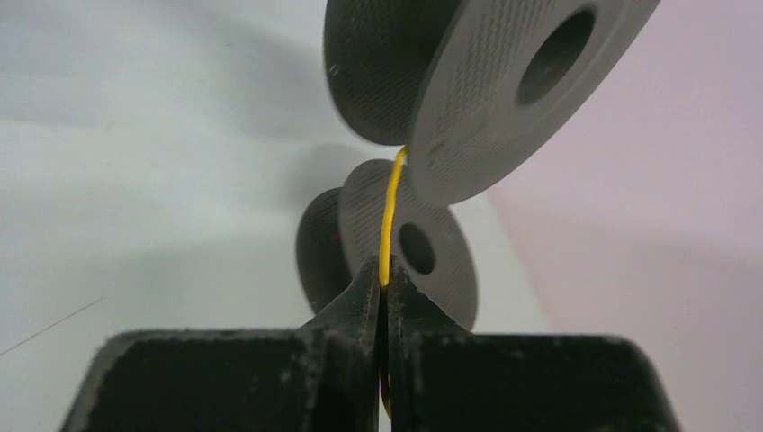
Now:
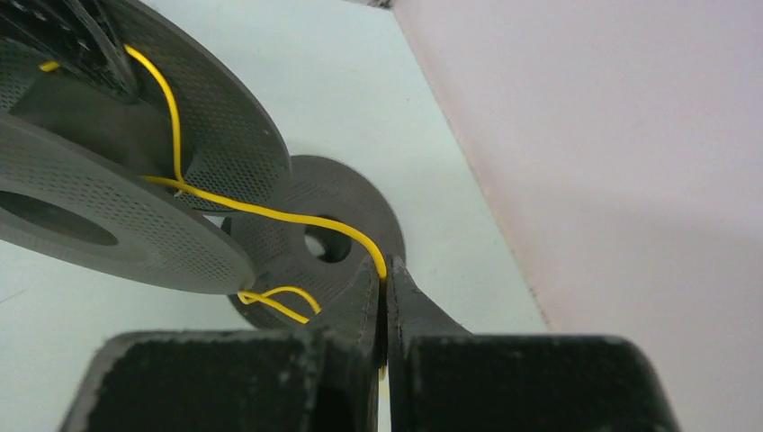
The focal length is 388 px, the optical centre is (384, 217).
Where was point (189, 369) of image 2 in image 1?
on the gripper
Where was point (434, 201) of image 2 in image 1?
[462, 219]
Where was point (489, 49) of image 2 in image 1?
hidden
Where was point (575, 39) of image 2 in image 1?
hidden
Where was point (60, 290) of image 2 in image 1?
[145, 297]
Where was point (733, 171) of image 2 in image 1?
[734, 202]
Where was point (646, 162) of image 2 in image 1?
[656, 191]
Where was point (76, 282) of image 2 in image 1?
[162, 287]
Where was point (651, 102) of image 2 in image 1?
[663, 139]
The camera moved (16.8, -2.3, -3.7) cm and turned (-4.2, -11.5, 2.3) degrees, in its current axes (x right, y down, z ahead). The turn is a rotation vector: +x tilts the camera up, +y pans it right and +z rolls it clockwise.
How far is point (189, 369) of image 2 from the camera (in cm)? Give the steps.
Match in image 1: it moves with the camera, so can't triangulate
Depth by eye ≈ 3.3 cm
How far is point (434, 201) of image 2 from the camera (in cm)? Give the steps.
Match in image 1: (462, 219)
Lens distortion: small
With the camera's turn undone = (462, 219) rotated by (4.2, 11.5, -2.3) degrees = (547, 185)
Parallax in x = 547 − 434 = 113 px
Pixels from centre = 547 − 384 = 163 px
Depth = (focal length × move right − pixels from centre × move ahead) ÷ parallax = (388 × 16.8 − 163 × (-3.7)) ÷ 113 = (6518.4 − (-603.1)) ÷ 113 = 7121.5 ÷ 113 = 63.0 cm
